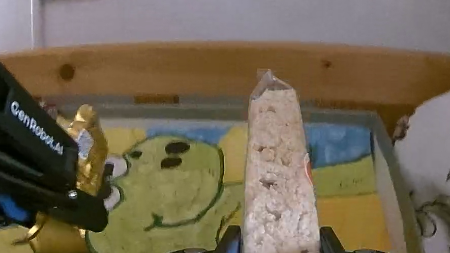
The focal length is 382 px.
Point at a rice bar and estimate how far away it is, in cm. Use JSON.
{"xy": [279, 181], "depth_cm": 14.9}
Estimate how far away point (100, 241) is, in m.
0.240
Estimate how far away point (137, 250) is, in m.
0.236
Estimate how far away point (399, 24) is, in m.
0.413
